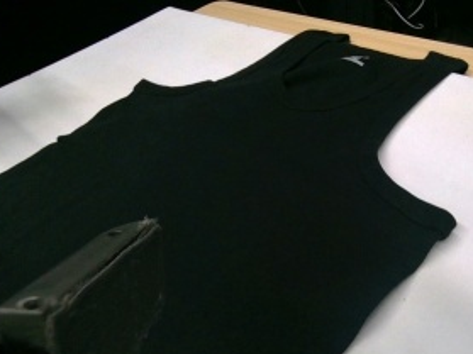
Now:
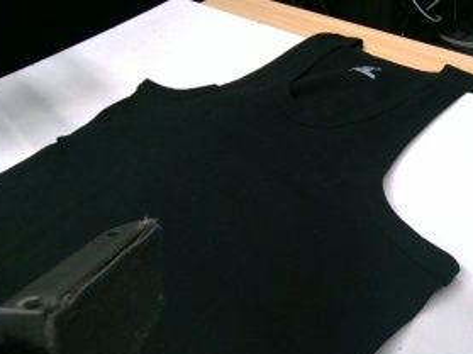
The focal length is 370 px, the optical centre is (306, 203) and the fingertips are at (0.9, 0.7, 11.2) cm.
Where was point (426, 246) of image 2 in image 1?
[422, 206]
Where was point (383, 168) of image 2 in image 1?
[377, 142]
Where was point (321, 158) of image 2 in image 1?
[316, 137]
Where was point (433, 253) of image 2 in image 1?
[429, 211]
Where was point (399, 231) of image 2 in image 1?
[395, 195]
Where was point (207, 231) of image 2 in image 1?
[208, 210]
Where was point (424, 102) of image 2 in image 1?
[412, 83]
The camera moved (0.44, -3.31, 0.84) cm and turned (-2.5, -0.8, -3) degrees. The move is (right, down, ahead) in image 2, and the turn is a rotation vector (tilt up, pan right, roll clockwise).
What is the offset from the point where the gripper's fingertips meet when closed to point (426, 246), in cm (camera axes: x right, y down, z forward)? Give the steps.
In image 1: (422, 206)
Lens distortion: small
With the camera's turn undone = (422, 206) rotated by (2.5, 0.8, 3) degrees = (428, 196)
Parallax in y = 196 − 246 = -50 px
Pixels from centre = 196 − 203 = -7 px
Depth = (focal length × move down − pixels from centre × move ahead) / parallax = (370 × (-3.31) − (-7) × 0.84) / (-50) = (-1224.7 − (-5.88)) / (-50) = -1218.82 / (-50) = 24.4 cm
Right of the camera = (x − centre x) × depth / focal length = (426 − 306) × 24.4 / 370 = 7.9 cm
Down from the camera = (y − centre y) × depth / focal length = (246 − 203) × 24.4 / 370 = 2.8 cm
From the fingertips = (right, down, depth) − fingertips = (7.9, 2.8, 24.4) − (0.9, 0.7, 11.2) = (7.0, 2.1, 13.2) cm
If I closed now, would that point be between the fingertips? no
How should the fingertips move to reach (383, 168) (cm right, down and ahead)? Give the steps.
In image 1: (377, 142)
Lens distortion: small
With the camera's turn undone = (377, 142) rotated by (2.5, 0.8, 3) degrees = (387, 129)
Parallax in y = 129 − 168 = -39 px
Pixels from centre = 129 − 203 = -74 px
Depth = (focal length × move down − pixels from centre × move ahead) / parallax = (370 × (-3.31) − (-74) × 0.84) / (-39) = (-1224.7 − (-62.16)) / (-39) = -1162.54 / (-39) = 29.8 cm
Right of the camera = (x − centre x) × depth / focal length = (383 − 306) × 29.8 / 370 = 6.2 cm
Down from the camera = (y − centre y) × depth / focal length = (168 − 203) × 29.8 / 370 = -2.8 cm
From the fingertips = (right, down, depth) − fingertips = (6.2, -2.8, 29.8) − (0.9, 0.7, 11.2) = (5.3, -3.5, 18.6) cm
If I closed now, would that point be between the fingertips? no
